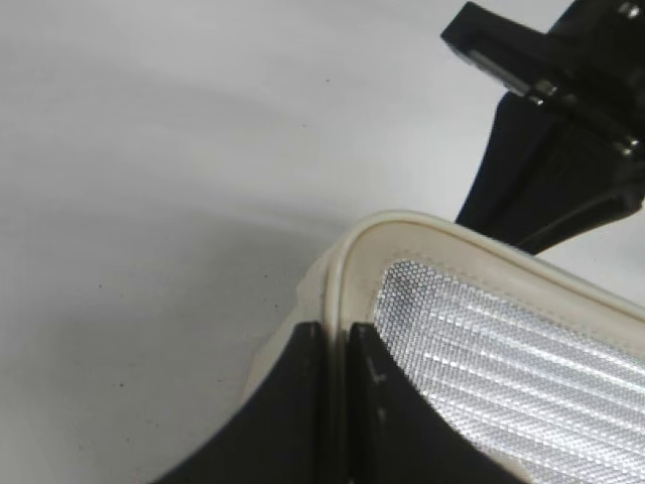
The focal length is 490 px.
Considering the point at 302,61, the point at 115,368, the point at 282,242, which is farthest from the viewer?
the point at 302,61

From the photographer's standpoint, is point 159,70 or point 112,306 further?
point 159,70

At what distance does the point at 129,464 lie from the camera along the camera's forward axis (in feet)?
0.735

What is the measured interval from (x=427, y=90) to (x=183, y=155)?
172mm

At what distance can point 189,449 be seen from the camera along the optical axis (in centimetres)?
23.2

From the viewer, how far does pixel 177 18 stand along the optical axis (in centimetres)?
31.5

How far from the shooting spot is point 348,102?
0.324 m

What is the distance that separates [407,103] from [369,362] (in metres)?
0.267

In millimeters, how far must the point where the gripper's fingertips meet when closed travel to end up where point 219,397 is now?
142

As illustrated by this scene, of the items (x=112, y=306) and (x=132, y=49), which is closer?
(x=112, y=306)

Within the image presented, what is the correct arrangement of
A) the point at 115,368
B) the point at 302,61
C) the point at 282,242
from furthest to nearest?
1. the point at 302,61
2. the point at 282,242
3. the point at 115,368

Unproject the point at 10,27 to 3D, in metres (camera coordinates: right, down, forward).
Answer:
(-0.179, -0.114, 0.287)

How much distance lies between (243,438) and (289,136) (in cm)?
24.7

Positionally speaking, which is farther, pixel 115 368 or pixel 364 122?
pixel 364 122

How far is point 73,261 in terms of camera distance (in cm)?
24.9

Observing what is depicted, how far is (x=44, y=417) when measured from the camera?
22.3 centimetres

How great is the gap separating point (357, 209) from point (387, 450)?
23.2cm

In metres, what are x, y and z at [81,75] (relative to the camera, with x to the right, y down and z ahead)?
(-0.138, -0.086, 0.286)

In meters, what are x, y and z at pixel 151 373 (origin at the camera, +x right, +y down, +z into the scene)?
(-0.082, 0.071, 0.239)

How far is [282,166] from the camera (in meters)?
0.295

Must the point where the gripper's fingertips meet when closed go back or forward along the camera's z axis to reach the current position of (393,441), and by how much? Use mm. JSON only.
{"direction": "back", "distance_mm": 48}

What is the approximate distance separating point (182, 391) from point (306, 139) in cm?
15.9

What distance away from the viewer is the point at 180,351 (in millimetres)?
246

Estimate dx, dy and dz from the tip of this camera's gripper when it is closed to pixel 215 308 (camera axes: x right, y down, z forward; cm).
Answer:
(-5.8, 0.7, 13.7)

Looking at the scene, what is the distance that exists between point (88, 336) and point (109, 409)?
36 mm

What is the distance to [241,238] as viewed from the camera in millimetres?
274

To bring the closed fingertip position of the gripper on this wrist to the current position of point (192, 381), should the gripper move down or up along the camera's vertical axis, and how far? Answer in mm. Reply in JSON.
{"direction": "down", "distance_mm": 40}
